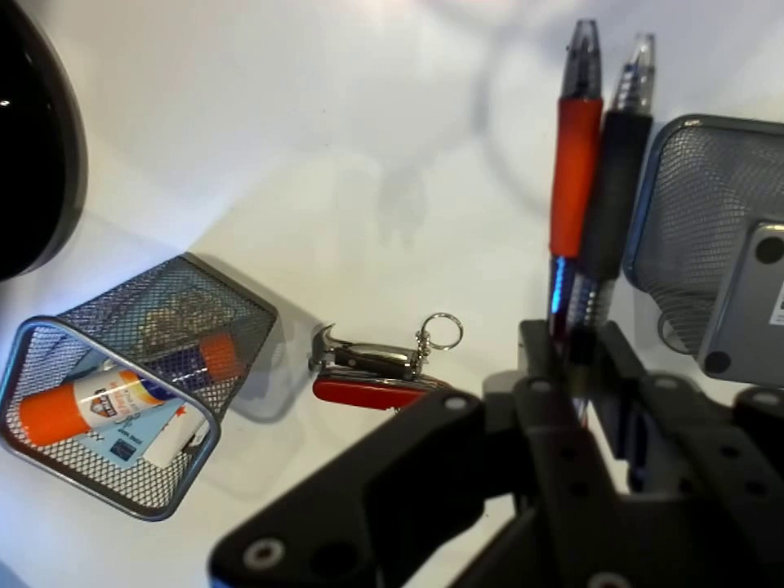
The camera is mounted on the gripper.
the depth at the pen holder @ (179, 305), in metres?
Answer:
0.346
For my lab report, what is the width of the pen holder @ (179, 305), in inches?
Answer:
3.9
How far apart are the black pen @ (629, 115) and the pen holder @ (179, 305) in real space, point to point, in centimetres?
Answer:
29.2
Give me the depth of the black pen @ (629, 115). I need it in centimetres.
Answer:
14.0
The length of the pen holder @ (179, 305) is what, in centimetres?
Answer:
14.0
